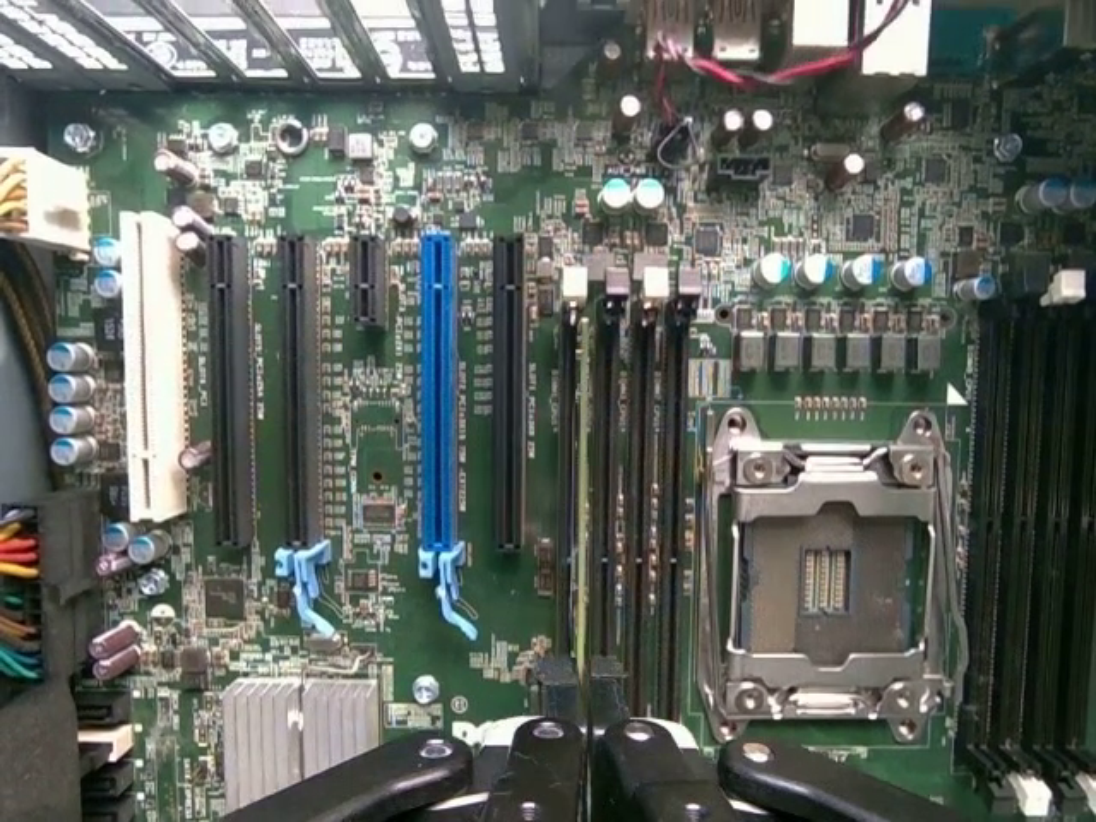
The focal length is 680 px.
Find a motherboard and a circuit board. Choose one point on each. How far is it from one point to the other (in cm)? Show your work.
Motherboard: at (463, 394), depth ≈ 20.3 cm
Circuit board: at (516, 166), depth ≈ 19.9 cm
Gap in the image plane ≈ 6.9 cm
Depth gap = 20.3 - 19.9 = 0.4 cm
Straight-line distance = √(gap in the image plane² + depth gap²) = √(6.9² + 0.4²) = 6.9 cm
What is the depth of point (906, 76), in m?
0.169
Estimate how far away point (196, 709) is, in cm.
20.9
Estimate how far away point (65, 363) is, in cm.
19.4
